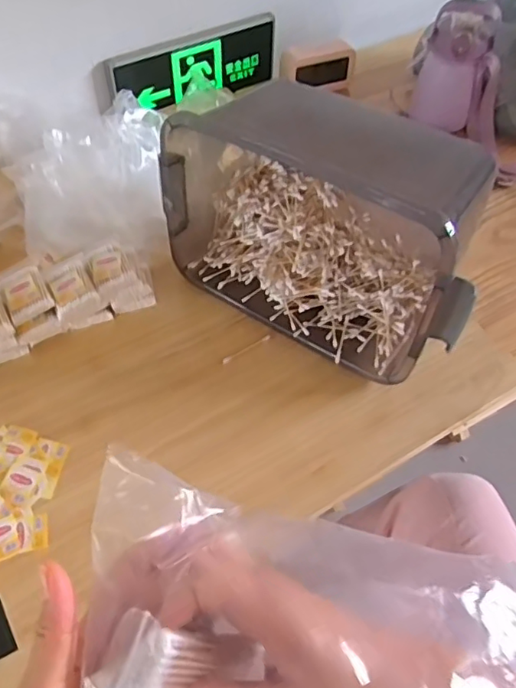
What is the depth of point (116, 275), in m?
0.729
